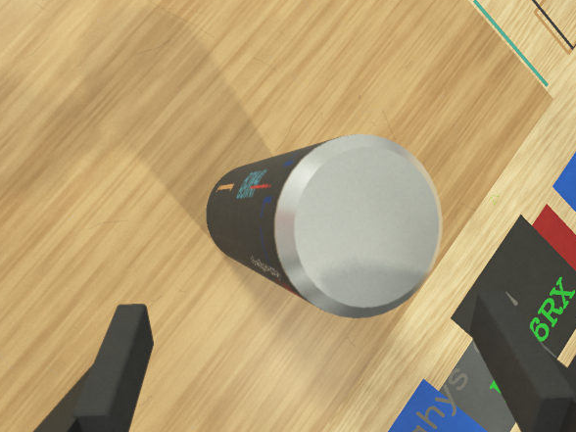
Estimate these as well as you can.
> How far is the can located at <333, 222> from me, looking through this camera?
The camera sees the can located at <333, 222> at a depth of 0.133 m.
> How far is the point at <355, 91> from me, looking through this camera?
The camera sees the point at <355, 91> at a depth of 0.280 m.
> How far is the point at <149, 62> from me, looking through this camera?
The camera sees the point at <149, 62> at a depth of 0.245 m.
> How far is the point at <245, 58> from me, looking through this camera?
The camera sees the point at <245, 58> at a depth of 0.260 m.
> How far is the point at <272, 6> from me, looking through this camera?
The camera sees the point at <272, 6> at a depth of 0.264 m.
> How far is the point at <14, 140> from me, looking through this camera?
The camera sees the point at <14, 140> at a depth of 0.227 m.
